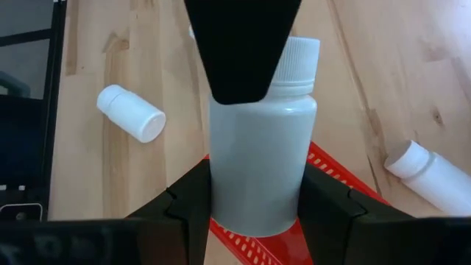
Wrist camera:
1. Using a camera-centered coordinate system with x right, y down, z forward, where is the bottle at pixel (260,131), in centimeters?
(0.8, 0.0, 7.3)
